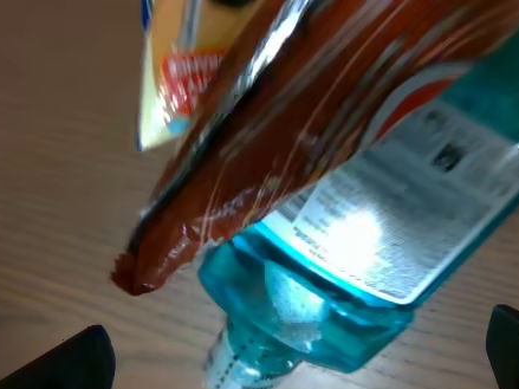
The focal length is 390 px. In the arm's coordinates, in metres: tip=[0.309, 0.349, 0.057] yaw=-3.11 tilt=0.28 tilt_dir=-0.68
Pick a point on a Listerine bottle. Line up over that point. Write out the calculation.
Listerine bottle: pixel (323, 277)
Going straight down, the gripper lands at: (304, 303)
Offset right in the picture ≈ 0.005 m
Offset up in the picture ≈ 0.010 m
Picture right, in the arm's axes = (cos(yaw), sin(yaw)) = (cos(-3.11), sin(-3.11)) = (-1.000, -0.032)
Picture up, in the arm's axes = (-sin(yaw), cos(yaw)) = (0.032, -1.000)
Move = offset right * picture right + offset up * picture up = 0.005 * (-1.000, -0.032) + 0.010 * (0.032, -1.000) = (-0.005, -0.010) m
New position = tip + move = (0.309, 0.349) + (-0.005, -0.010) = (0.304, 0.339) m
Distance to move = sqrt((-0.005)^2 + (-0.010)^2) = 0.011 m
Lined up to begin with (within 0.02 m)? 0.011 < 0.02, so yes
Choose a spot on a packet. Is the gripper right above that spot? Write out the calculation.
Packet: pixel (344, 71)
Going straight down, the gripper lands at: (304, 303)
Offset right in the picture ≈ 0.011 m
Offset up in the picture ≈ 0.066 m
Picture right, in the arm's axes = (cos(yaw), sin(yaw)) = (cos(-3.11), sin(-3.11)) = (-1.000, -0.032)
Picture up, in the arm's axes = (-sin(yaw), cos(yaw)) = (0.032, -1.000)
Move = offset right * picture right + offset up * picture up = 0.011 * (-1.000, -0.032) + 0.066 * (0.032, -1.000) = (-0.009, -0.066) m
New position = tip + move = (0.309, 0.349) + (-0.009, -0.066) = (0.300, 0.283) m
Distance to move = sqrt((-0.009)^2 + (-0.066)^2) = 0.067 m
Lined up (within 0.02 m)? 0.067 >= 0.02, so no
